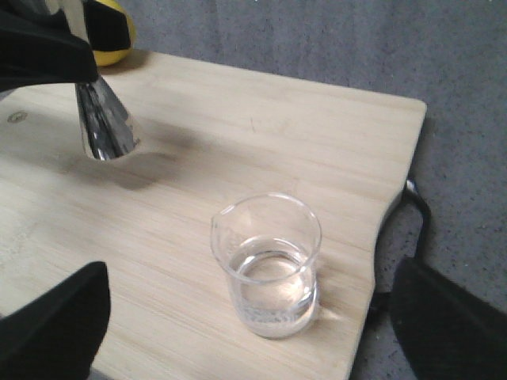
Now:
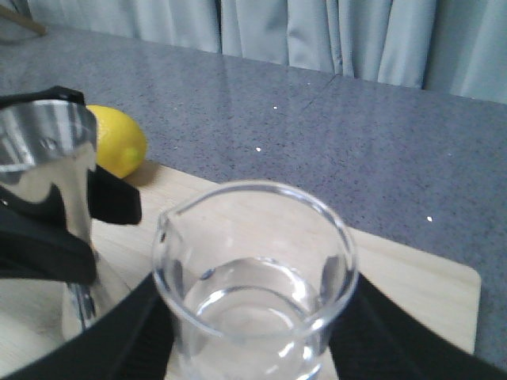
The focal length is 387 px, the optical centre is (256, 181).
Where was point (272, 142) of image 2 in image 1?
[253, 29]
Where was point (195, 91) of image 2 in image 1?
out of view
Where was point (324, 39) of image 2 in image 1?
out of view
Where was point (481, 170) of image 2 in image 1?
[445, 33]
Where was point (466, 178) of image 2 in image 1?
[430, 40]
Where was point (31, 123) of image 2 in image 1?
out of view
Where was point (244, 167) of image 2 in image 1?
[227, 50]
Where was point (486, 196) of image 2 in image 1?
[445, 53]
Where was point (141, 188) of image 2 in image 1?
[134, 69]
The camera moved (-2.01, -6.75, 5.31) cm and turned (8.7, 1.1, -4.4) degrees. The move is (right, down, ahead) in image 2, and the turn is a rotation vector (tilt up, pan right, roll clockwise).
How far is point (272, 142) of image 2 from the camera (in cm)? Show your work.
Same point in image 1: (253, 29)
Lens distortion: small
Corrected for the turn = (253, 29) rotated by (-8.7, -1.1, 4.4) degrees = (255, 93)
Shift in y = 93 - 142 = -49 px
Pixels from centre = 93 - 181 = -88 px
Depth = (focal length * move down - pixels from centre * move ahead) / shift = (387 * (-6.75) - (-88) * 5.31) / (-49) = (-2612.25 - (-467.28)) / (-49) = -2144.97 / (-49) = 43.8 cm
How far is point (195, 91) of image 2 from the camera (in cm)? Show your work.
Same point in image 1: out of view, so can't triangulate
Depth: about 54.7 cm
